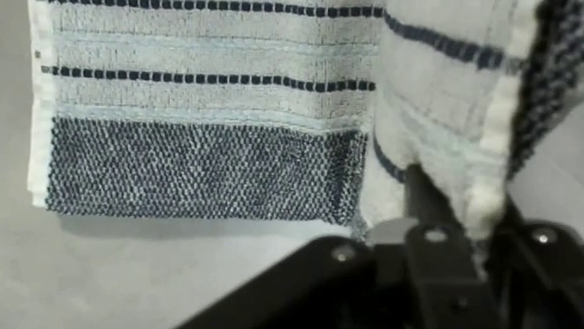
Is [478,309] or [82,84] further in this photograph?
[82,84]

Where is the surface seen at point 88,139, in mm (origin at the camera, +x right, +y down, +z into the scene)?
(-111, -14, 366)

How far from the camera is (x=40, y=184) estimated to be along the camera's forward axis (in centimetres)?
37.2

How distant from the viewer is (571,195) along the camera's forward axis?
0.394 meters

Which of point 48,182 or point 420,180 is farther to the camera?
point 48,182

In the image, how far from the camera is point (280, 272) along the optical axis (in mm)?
116

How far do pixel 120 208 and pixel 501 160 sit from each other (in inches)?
10.87

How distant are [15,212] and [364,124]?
0.212 metres

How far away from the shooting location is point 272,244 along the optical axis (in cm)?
40.3

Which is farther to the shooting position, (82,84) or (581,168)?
(581,168)

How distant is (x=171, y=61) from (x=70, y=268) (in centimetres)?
14.7

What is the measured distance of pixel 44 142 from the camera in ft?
1.208

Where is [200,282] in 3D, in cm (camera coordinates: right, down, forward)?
(-5.6, 7.2, 41.1)

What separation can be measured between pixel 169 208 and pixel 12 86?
110 mm

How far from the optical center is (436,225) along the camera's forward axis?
130 millimetres

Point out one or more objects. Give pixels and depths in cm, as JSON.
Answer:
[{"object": "towel", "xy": [204, 36], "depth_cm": 35.2}]

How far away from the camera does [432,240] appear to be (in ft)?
0.412

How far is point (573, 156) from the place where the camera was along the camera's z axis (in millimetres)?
384
